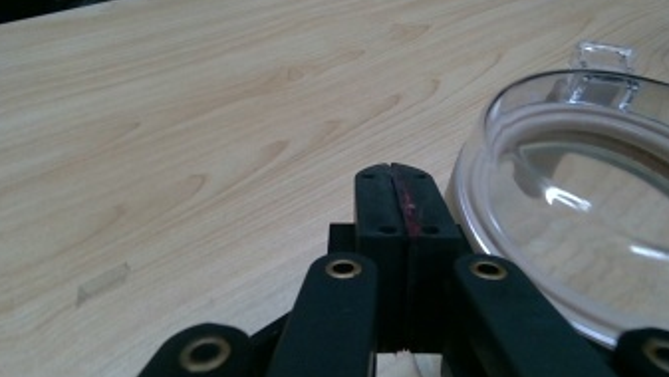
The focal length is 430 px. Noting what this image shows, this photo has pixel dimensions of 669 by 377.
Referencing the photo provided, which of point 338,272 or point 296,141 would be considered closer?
point 338,272

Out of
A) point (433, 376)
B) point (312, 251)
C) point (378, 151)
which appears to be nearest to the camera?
point (433, 376)

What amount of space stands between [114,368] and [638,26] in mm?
435

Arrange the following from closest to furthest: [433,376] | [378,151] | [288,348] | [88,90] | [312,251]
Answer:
[288,348]
[433,376]
[312,251]
[378,151]
[88,90]

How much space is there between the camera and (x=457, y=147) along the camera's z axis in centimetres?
25.1

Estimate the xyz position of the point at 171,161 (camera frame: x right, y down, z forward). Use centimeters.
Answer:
(-9.1, -1.5, 24.2)

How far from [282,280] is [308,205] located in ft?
0.145

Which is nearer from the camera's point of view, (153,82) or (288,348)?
(288,348)

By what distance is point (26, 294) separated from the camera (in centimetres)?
19.0

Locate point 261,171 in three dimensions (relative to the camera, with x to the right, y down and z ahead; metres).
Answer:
(-0.040, -0.009, 0.237)

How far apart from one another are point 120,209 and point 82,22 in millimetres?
209

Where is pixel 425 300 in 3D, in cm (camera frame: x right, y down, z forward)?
(1.8, 2.2, 8.3)

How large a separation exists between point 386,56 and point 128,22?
20.8 cm

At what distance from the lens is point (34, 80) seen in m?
0.291

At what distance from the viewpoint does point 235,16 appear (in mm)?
351

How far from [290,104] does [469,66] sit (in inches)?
5.25

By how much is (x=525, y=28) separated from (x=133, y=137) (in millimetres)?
304

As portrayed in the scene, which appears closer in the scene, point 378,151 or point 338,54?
point 378,151

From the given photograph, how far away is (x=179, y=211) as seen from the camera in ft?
0.720

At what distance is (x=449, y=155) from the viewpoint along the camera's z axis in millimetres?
247

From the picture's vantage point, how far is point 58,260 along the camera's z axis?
201mm

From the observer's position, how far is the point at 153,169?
0.782 feet

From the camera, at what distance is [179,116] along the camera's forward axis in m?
0.268
